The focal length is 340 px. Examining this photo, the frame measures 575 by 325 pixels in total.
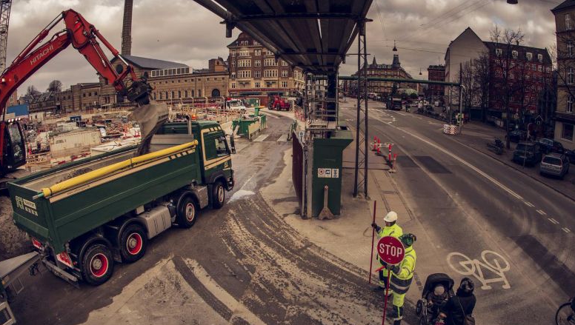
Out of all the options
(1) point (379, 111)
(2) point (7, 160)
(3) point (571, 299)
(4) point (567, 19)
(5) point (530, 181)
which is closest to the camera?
(3) point (571, 299)

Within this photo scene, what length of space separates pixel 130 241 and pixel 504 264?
11087mm

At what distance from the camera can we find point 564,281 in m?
9.08

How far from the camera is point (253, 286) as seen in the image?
882 centimetres

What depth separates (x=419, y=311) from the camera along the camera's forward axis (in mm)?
7407

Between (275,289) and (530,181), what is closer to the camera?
(275,289)

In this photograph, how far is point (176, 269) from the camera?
32.1ft

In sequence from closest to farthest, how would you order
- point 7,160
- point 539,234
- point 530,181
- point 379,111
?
point 539,234
point 7,160
point 530,181
point 379,111

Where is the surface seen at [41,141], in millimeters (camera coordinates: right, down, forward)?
(-19388, -1617, 28672)

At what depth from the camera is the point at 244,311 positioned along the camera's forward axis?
7869 mm

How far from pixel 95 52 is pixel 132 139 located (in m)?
16.1

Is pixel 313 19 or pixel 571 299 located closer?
pixel 571 299

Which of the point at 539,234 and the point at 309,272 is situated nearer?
the point at 309,272

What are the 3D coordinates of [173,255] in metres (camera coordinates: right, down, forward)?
(-3.43, 2.81, 10.62)

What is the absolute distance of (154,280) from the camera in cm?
930

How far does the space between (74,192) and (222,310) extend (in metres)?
4.52

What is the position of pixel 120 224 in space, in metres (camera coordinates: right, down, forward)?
(-4.64, 1.75, 9.95)

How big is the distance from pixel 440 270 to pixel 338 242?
3245mm

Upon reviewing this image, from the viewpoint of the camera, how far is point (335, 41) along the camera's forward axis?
17.5 meters

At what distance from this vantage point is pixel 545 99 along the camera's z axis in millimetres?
41800

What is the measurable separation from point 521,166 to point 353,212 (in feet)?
54.0

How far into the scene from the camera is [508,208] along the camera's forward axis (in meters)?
14.8

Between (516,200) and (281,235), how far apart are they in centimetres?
1204
